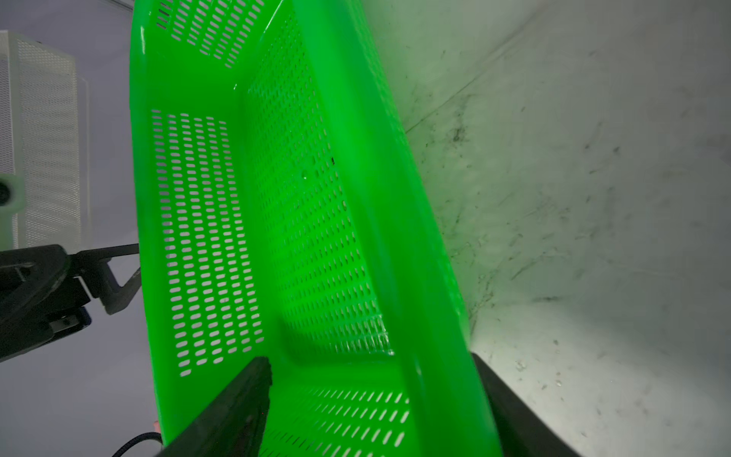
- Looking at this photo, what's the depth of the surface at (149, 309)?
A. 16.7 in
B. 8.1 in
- B
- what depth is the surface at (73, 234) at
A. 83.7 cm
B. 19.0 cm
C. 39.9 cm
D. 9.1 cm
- C
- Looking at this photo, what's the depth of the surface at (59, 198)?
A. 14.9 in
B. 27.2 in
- A
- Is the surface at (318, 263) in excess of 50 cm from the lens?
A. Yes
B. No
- B
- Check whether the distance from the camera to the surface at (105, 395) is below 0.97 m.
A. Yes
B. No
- A
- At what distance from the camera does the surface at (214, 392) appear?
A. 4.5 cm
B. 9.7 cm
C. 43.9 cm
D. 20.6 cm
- D
